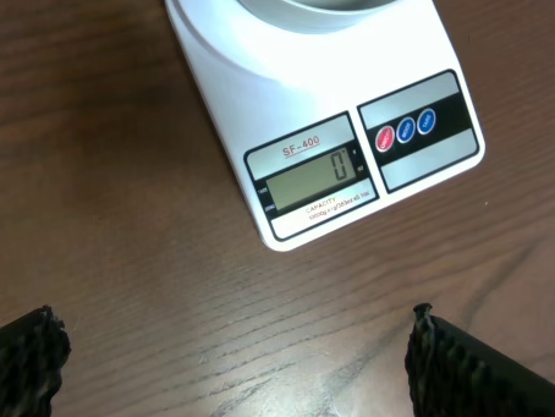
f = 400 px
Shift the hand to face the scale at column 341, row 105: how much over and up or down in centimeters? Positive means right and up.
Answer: (5.9, 1.9)
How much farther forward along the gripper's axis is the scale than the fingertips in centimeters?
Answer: 15.9
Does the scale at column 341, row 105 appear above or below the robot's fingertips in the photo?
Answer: above
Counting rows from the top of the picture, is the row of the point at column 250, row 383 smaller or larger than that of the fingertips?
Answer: larger
